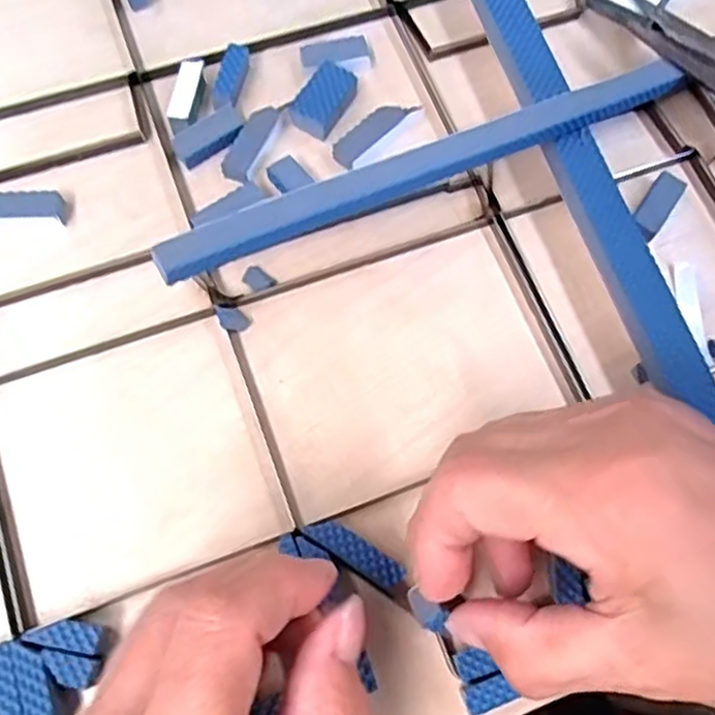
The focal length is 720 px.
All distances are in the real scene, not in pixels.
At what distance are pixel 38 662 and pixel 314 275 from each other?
0.161 meters

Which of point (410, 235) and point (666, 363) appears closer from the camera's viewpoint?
point (666, 363)

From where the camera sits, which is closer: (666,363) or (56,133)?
(666,363)

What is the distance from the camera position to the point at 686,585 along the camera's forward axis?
0.525ft

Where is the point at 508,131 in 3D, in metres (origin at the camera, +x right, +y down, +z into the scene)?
(0.059, -0.088, 0.280)

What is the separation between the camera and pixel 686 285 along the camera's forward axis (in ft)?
0.928

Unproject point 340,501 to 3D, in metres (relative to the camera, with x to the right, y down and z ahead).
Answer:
(-0.006, 0.050, 0.250)

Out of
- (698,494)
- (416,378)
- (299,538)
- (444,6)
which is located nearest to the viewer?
(698,494)

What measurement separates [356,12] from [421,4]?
30mm

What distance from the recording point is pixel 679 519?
16.0cm

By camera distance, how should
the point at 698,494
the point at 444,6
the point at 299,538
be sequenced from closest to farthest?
the point at 698,494 → the point at 299,538 → the point at 444,6

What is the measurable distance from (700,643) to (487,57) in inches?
9.78

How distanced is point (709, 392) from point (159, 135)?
232 millimetres

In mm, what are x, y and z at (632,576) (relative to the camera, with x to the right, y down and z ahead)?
(62, 49, 162)

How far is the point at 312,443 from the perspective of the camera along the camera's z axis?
25.6 cm

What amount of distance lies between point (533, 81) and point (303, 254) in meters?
0.117

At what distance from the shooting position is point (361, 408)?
259mm

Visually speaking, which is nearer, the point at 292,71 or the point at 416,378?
the point at 416,378

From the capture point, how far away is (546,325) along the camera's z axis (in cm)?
27.4

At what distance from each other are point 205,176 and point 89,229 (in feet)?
0.166

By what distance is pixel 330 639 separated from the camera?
0.182 m

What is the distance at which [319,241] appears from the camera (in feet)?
0.944

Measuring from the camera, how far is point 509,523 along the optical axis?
17.4 cm
